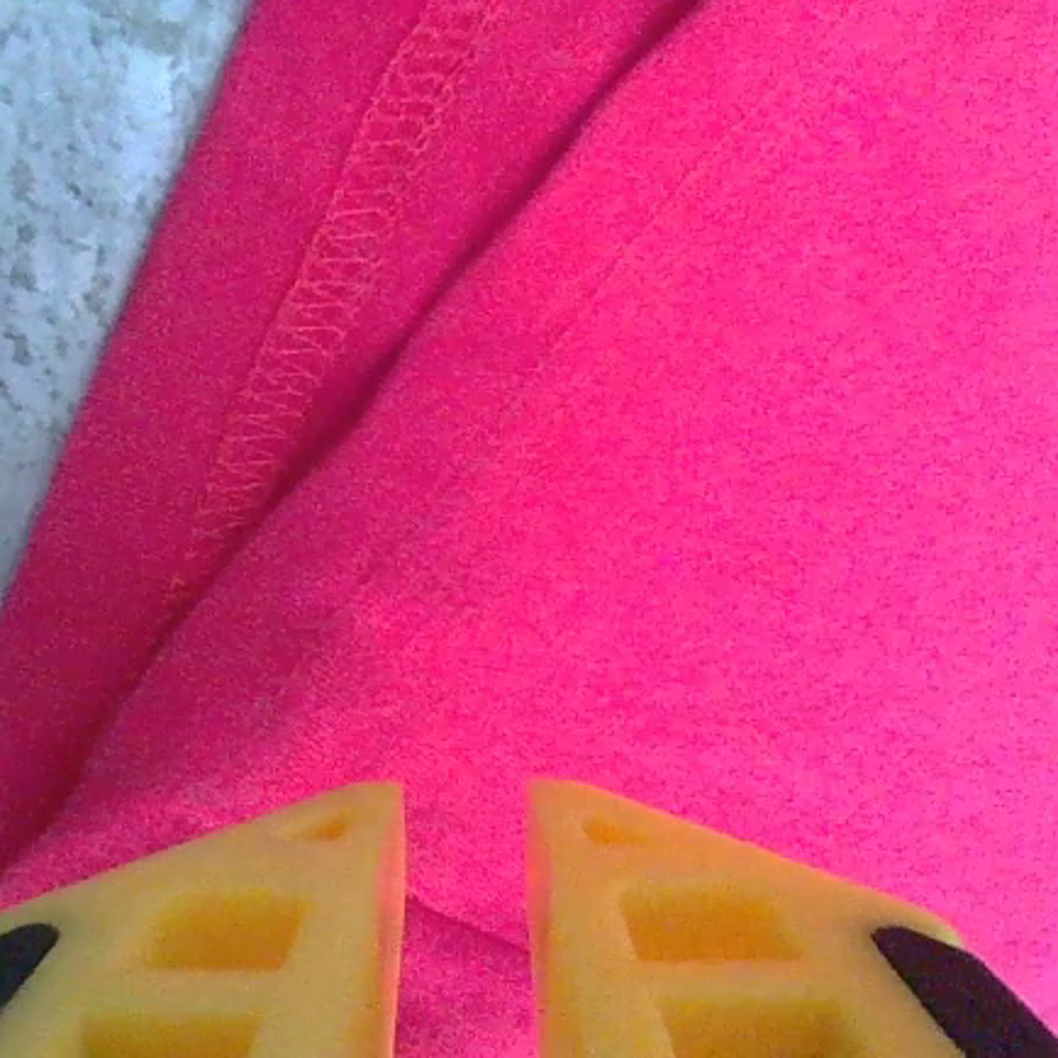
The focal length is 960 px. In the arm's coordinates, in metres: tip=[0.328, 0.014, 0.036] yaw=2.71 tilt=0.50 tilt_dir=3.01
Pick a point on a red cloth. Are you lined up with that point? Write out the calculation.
Red cloth: at (659, 376)
Where the gripper would land: (380, 730)
Offset right in the image: about 0.037 m
Offset up in the image: about 0.038 m
Image right, in the arm's axes = (cos(yaw), sin(yaw)) = (cos(2.71), sin(2.71)) = (-0.908, 0.418)
Image up, in the arm's axes = (-sin(yaw), cos(yaw)) = (-0.418, -0.908)
Move = offset right * image right + offset up * image up = 0.037 * (-0.908, 0.418) + 0.038 * (-0.418, -0.908) = (-0.049, -0.019) m
Goal = tip + move = (0.328, 0.014) + (-0.049, -0.019) = (0.279, -0.005) m
Length of the move = sqrt((-0.049)^2 + (-0.019)^2) = 0.053 m
Lined up (within 0.02 m)? 0.053 >= 0.02, so no
